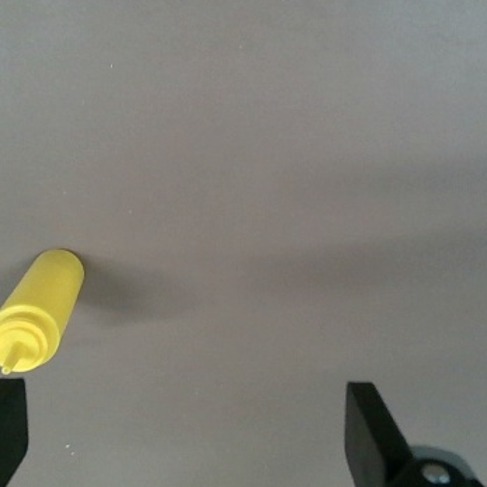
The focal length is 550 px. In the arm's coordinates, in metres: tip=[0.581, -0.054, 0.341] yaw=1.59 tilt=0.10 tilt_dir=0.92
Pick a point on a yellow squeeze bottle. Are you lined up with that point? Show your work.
Yellow squeeze bottle: at (30, 323)
Where the gripper would land: (184, 196)
Error right in the image ≈ -0.106 m
Error up in the image ≈ -0.058 m
Image right, in the arm's axes = (cos(yaw), sin(yaw)) = (cos(1.59), sin(1.59)) = (-0.019, 1.000)
Image up, in the arm's axes = (-sin(yaw), cos(yaw)) = (-1.000, -0.019)
Move = error right × image right + error up × image up = -0.106 × (-0.019, 1.000) + (-0.058) × (-1.000, -0.019) = (0.060, -0.105) m
New position = tip + move = (0.581, -0.054) + (0.060, -0.105) = (0.641, -0.159) m
Length of the move = √(0.060² + (-0.105)²) = 0.121 m
Lined up (within 0.02 m)? 0.121 ≥ 0.02, so no
